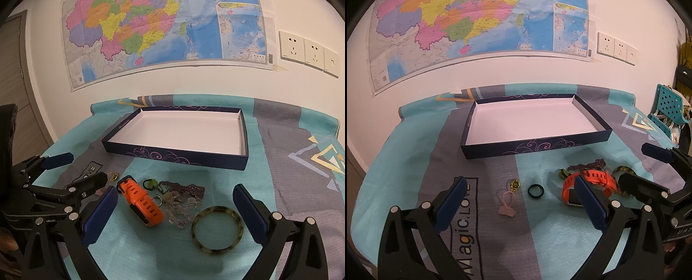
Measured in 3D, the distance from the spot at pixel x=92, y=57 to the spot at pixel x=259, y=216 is 0.707 metres.
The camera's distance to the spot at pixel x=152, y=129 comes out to 0.359 metres.
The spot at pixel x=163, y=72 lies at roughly 0.428 metres from the camera.
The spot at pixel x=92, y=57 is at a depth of 0.469 metres.
